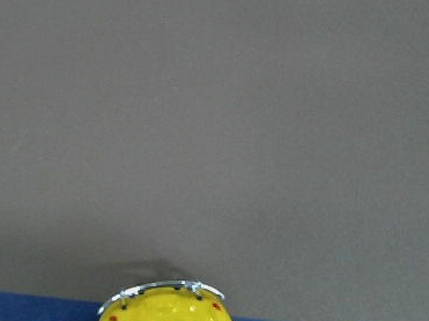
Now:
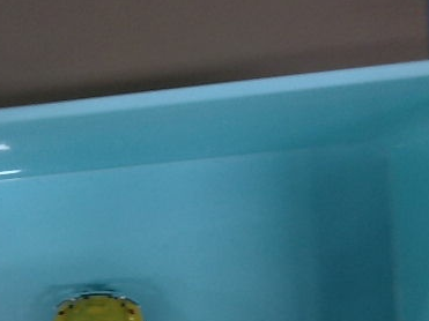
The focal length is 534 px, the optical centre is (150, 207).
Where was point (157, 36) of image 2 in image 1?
out of view
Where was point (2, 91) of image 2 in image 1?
out of view
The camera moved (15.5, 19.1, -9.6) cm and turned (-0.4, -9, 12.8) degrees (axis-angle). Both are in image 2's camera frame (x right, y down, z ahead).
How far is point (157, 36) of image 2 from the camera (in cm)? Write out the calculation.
Match in image 1: out of view, so can't triangulate
Estimated depth ≈ 26.8 cm
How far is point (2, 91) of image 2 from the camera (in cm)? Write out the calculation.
Match in image 1: out of view, so can't triangulate
Estimated depth ≈ 27.5 cm
